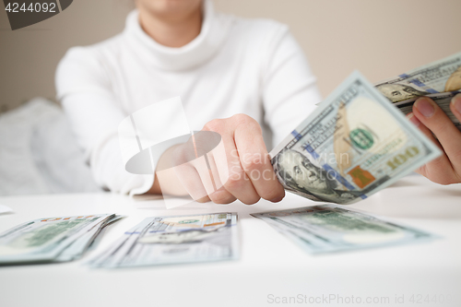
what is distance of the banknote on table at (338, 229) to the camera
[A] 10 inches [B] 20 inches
[A]
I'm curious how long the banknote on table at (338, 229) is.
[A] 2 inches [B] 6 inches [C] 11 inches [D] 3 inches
[B]
